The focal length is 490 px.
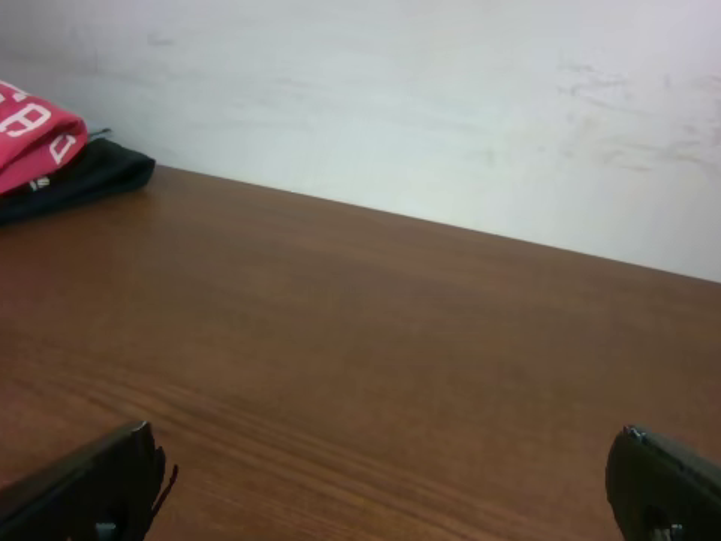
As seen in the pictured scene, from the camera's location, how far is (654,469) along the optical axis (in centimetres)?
7.8

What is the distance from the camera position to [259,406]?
13.28 inches

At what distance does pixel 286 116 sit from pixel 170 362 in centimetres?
38.6

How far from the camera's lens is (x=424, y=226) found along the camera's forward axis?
2.042ft

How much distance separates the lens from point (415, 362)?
38.9 centimetres

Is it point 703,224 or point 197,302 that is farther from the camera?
point 703,224

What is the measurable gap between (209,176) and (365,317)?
39.7 centimetres

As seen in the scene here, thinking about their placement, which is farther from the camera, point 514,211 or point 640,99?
point 514,211

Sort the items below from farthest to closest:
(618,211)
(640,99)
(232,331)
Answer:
(618,211) → (640,99) → (232,331)

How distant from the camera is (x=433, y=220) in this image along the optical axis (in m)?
0.637

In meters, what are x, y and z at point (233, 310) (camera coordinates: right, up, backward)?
(-0.111, -0.035, -0.435)

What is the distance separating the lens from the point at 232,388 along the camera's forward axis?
13.85 inches

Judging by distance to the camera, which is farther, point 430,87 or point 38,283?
point 430,87

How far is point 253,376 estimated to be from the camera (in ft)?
1.194

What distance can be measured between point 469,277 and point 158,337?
30.6cm

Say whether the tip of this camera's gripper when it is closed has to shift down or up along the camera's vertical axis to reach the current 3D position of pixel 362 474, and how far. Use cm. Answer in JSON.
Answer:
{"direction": "down", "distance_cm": 8.9}

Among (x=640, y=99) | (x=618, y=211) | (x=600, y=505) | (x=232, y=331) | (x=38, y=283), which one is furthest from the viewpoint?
(x=618, y=211)

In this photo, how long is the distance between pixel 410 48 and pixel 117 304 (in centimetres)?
40.9

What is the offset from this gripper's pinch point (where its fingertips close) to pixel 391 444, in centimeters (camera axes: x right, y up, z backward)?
(1.6, -7.8, -22.2)

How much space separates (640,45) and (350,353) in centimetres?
42.6

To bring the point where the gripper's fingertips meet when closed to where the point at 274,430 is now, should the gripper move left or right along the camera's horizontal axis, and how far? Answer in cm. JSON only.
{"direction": "left", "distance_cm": 6.0}

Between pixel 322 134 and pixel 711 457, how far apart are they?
526mm

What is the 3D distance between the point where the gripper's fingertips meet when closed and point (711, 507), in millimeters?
54

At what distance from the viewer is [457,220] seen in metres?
0.626

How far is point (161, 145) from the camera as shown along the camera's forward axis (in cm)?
72.7

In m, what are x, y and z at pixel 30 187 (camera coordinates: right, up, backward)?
(-0.363, 0.092, -0.550)

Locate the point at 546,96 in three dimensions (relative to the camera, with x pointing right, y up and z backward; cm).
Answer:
(20.6, 19.3, -52.9)
